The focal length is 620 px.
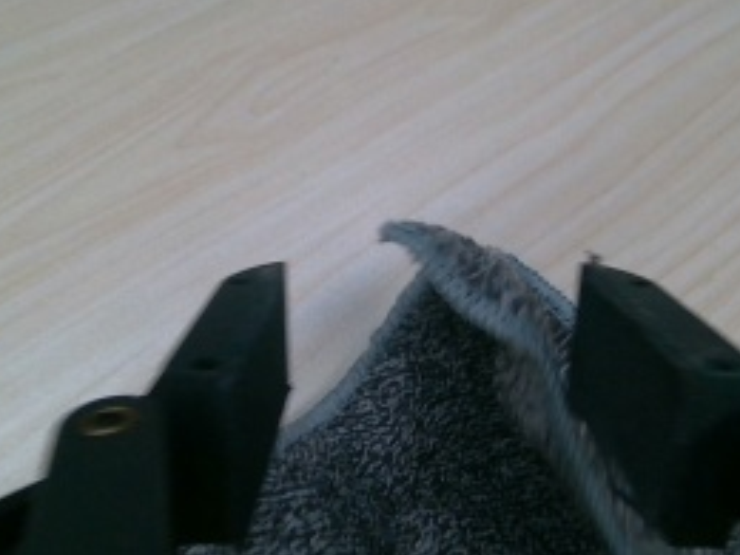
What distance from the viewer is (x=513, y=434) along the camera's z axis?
145mm

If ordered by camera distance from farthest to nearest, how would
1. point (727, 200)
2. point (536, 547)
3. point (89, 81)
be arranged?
point (89, 81), point (727, 200), point (536, 547)

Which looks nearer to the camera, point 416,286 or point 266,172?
point 416,286

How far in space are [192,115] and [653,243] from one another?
150 millimetres

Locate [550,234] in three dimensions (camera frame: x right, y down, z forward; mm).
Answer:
(53, -13, 182)

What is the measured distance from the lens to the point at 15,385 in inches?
6.44

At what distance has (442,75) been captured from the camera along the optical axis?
211mm

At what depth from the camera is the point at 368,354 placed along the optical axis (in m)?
0.164

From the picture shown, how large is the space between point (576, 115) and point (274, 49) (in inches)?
4.16

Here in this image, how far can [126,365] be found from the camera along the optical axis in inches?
6.53

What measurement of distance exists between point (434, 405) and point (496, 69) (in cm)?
12.3

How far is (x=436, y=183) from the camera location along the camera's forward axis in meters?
0.191

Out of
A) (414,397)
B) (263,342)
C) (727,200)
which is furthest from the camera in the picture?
(727,200)

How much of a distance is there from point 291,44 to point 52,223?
0.100m

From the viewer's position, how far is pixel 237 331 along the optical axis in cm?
8.3

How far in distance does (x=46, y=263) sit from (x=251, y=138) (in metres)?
0.072

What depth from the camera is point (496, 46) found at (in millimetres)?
216

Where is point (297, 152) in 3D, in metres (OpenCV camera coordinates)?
(-0.023, -0.040, 0.197)

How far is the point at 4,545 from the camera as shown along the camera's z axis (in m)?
0.066

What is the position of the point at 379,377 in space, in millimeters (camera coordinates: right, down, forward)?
(3, 25, 157)

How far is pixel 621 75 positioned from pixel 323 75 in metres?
0.102

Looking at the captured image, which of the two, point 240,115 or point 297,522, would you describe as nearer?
point 297,522

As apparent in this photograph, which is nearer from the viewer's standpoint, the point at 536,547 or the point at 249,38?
the point at 536,547
